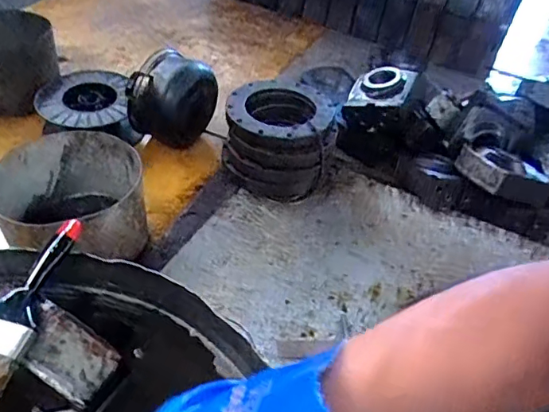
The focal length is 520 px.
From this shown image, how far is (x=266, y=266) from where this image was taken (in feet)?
3.642

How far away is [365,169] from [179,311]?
37.64 inches

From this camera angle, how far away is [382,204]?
133.7 cm

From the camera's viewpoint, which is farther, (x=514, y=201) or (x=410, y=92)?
(x=410, y=92)

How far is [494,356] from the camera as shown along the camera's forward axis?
303mm

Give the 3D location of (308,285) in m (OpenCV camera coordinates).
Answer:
(0.072, 0.168, 1.100)

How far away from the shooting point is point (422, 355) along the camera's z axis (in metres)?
0.301

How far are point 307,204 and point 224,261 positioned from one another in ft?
0.964

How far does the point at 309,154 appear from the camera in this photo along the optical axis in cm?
122.3

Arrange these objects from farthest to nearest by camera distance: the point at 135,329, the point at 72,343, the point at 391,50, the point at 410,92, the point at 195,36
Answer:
the point at 391,50 > the point at 195,36 > the point at 410,92 > the point at 135,329 > the point at 72,343

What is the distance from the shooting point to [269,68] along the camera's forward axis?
1810 millimetres

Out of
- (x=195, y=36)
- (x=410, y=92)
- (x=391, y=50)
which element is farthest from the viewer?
(x=391, y=50)

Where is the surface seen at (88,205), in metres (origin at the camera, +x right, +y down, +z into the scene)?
(-0.425, -0.001, 1.184)

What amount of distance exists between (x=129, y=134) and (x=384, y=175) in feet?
2.355

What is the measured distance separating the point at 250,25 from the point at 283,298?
1.323 metres

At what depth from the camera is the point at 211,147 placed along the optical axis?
1407 millimetres

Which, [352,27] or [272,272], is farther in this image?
[352,27]

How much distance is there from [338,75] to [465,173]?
673mm

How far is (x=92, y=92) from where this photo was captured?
4.429 feet

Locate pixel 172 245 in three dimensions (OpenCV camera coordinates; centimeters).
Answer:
(-21.9, 8.5, 111.0)

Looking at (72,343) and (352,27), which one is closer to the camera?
(72,343)

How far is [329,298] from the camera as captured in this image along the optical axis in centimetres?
108.7

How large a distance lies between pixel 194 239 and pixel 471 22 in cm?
197.5
